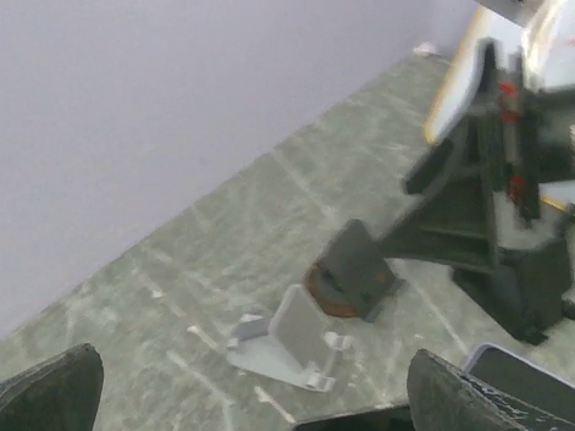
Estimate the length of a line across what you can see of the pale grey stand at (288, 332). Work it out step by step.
True size ≈ 11.2 cm
Edges: (243, 317), (342, 350)
Size in the image = √((342 - 243)² + (350 - 317)²) = 104 px
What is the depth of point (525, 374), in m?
0.515
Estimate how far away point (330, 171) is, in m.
0.740
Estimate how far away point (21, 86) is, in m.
0.499
